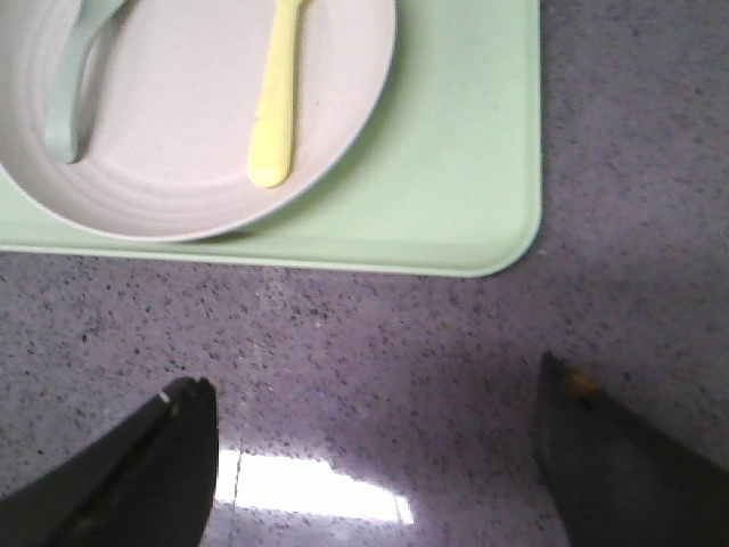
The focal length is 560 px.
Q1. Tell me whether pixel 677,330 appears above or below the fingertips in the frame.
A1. above

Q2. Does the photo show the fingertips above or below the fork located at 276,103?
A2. below

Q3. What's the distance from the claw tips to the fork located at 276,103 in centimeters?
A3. 21.9

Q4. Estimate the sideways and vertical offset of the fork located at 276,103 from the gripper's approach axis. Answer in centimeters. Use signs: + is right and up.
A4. (-4.9, 4.4)

